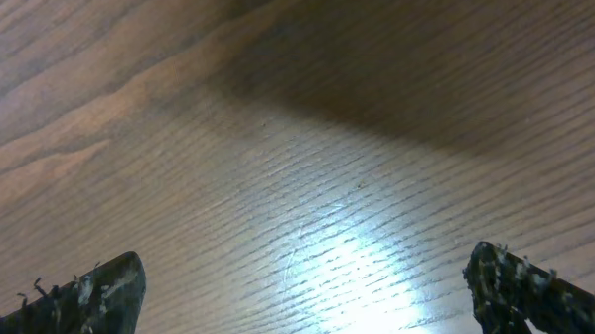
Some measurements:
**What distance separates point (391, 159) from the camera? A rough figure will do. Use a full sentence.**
In camera coordinates, point (391, 159) has a depth of 15 centimetres.

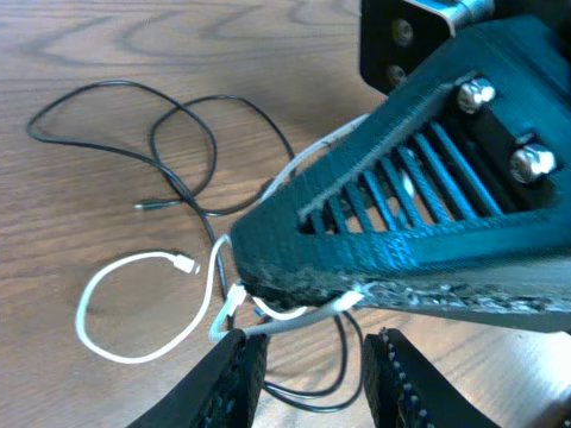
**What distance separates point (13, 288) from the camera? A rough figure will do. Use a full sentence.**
In camera coordinates, point (13, 288) has a depth of 34 centimetres.

